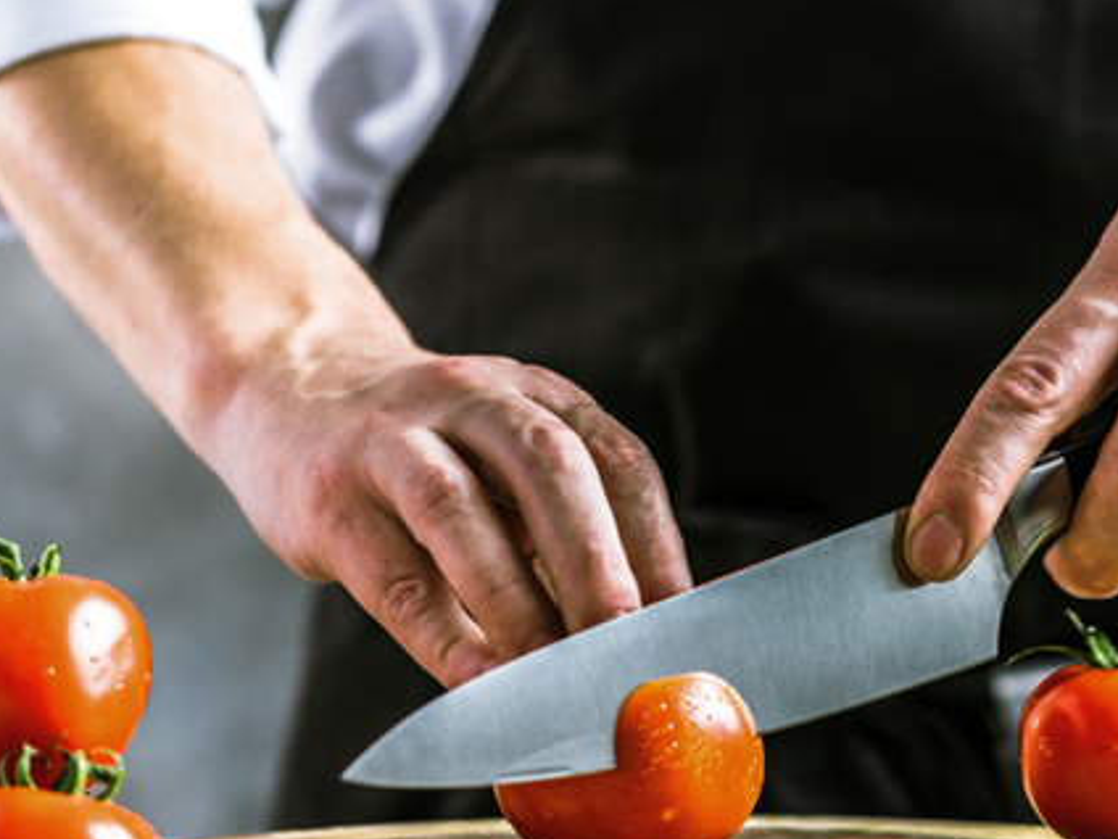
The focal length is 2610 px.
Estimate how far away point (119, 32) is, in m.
0.946
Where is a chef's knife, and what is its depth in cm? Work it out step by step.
Position in the image: (742, 639)
Edges: (346, 776), (1069, 518)
Apparent size = sqrt((1069 - 346)^2 + (776 - 518)^2) = 768 px
Physical size: about 24.7 cm
Distance from the camera = focal length * physical size / apparent size = 2610 * 24.7 / 768 = 83.9 cm
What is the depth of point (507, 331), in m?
1.090
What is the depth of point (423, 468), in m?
0.815
